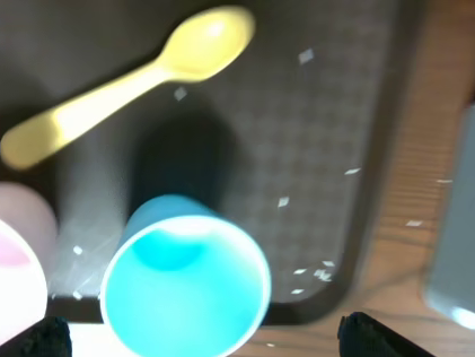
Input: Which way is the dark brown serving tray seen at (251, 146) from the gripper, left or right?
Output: The answer is right.
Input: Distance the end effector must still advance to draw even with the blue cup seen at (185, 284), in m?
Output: Approximately 0.115 m.
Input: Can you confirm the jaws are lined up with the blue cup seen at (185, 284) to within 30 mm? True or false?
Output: false
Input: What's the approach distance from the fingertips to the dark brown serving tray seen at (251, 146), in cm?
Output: 16.3 cm along the approach axis.
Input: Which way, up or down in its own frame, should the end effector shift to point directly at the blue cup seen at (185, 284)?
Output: Shift down.
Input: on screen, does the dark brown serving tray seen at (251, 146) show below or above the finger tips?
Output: In the 2D image, the dark brown serving tray seen at (251, 146) is above the finger tips.
